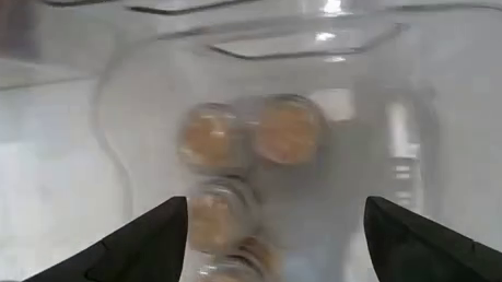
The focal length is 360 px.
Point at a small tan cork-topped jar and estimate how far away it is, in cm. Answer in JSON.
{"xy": [290, 129], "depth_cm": 18.6}
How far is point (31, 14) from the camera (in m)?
0.274
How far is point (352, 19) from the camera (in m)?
0.222
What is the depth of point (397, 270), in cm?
8.7
